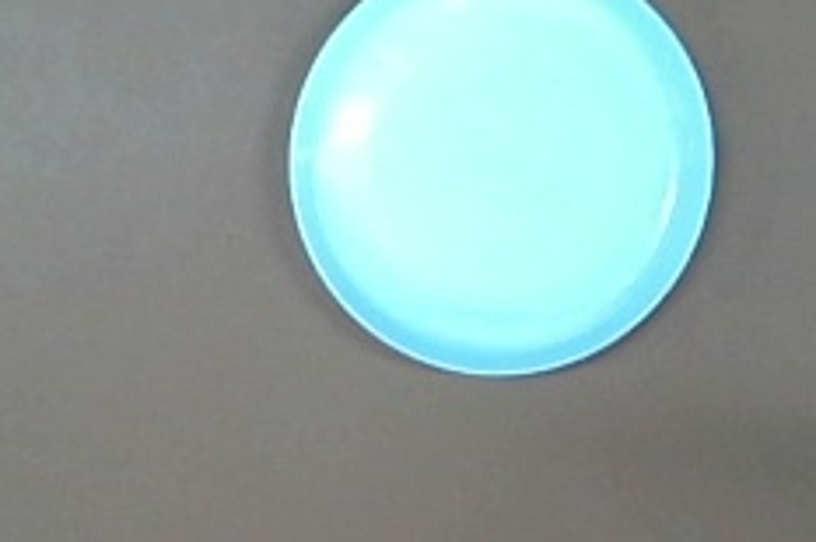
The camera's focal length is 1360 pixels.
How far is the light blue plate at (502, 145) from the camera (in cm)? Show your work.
True span ~ 18.5 cm
Edges: (292, 162), (712, 162)
Apparent span = 712 - 292 = 420 px
Distance from the camera = focal length * true span / apparent span = 1360 * 18.5 / 420 = 59.9 cm
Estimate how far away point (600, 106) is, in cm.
60.1
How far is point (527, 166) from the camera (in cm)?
60.7
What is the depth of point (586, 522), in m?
0.64
